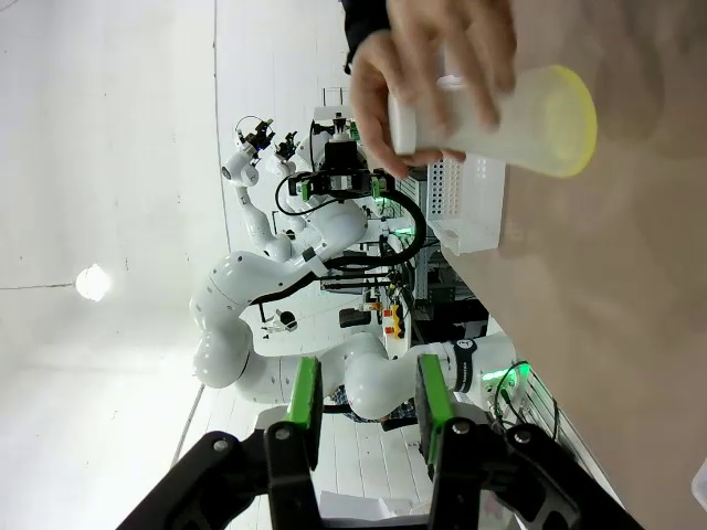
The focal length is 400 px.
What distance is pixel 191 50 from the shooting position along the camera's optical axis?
3.505m

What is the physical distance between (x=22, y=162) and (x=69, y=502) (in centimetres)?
382.3

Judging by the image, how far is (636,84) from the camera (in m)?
0.276

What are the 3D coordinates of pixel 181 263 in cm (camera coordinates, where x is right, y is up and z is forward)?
(-210.4, 9.7, 449.6)

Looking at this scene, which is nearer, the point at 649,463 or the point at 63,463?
the point at 649,463

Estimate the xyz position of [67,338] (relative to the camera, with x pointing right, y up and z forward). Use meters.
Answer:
(-3.992, -0.929, 4.448)

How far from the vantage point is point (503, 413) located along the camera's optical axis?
0.850 meters

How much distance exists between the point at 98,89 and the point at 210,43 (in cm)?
137.9

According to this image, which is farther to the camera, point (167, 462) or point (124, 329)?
point (124, 329)

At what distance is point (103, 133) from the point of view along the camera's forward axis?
3659mm

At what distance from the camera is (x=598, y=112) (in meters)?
0.345

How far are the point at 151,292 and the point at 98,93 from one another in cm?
251.9

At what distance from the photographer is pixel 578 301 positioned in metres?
0.419

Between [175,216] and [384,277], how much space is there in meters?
2.922

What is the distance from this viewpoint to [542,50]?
0.425m

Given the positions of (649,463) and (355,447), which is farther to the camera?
(355,447)

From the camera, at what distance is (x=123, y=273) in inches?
172.93

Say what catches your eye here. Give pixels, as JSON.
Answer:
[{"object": "flask", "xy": [533, 124]}]
